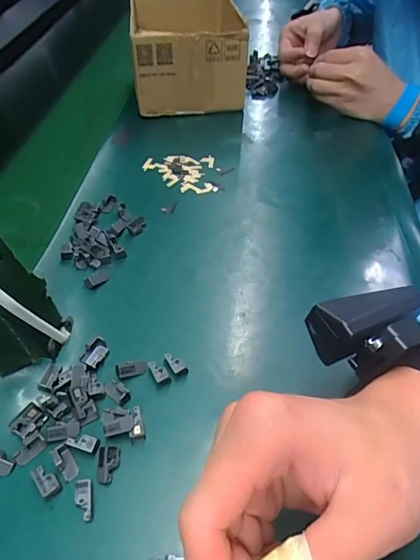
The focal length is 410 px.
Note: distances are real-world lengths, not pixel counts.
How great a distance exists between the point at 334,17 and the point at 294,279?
1.594ft

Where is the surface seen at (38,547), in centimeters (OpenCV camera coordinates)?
(-10.0, 15.6, 23.0)

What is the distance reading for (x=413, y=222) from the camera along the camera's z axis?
0.427m

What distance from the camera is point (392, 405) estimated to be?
0.628 feet

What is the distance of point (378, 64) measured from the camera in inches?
20.57

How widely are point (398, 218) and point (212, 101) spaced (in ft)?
1.005

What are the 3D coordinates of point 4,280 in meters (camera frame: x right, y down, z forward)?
(-0.132, 0.000, 0.262)

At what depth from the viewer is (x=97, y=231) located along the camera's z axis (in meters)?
0.409

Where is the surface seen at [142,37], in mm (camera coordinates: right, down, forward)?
(-82, -293, 514)

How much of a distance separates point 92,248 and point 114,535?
24.7 cm

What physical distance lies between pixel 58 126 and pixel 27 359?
0.744m

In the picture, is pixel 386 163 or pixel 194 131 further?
pixel 194 131

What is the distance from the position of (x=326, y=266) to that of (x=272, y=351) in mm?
104

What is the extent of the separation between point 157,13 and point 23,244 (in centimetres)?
47.7

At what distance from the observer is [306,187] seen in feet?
1.545

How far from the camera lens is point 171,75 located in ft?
1.825

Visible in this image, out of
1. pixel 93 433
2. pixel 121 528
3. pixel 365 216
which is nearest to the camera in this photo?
pixel 121 528

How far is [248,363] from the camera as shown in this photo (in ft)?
1.031

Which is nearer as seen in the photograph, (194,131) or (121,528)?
(121,528)

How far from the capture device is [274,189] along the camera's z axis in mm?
467

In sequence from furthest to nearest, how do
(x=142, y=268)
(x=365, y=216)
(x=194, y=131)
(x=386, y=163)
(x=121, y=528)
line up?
1. (x=194, y=131)
2. (x=386, y=163)
3. (x=365, y=216)
4. (x=142, y=268)
5. (x=121, y=528)

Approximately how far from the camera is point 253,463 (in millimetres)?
150

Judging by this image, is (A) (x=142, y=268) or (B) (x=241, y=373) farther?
(A) (x=142, y=268)
